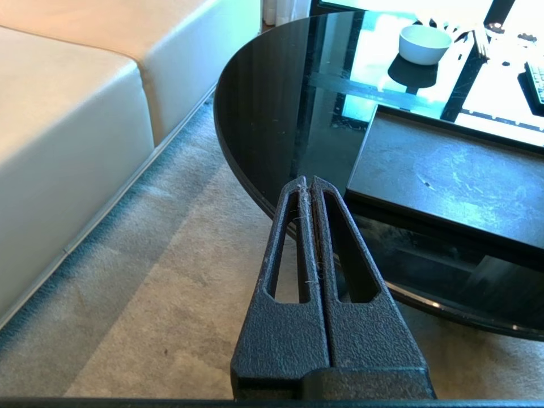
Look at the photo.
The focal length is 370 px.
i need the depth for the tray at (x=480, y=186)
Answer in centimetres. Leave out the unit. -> 54.0
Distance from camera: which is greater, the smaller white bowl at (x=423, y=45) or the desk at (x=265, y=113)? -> smaller white bowl
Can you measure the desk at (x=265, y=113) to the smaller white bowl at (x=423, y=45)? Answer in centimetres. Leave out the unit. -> 46.3
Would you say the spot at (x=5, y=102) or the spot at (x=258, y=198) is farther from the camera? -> spot at (x=5, y=102)
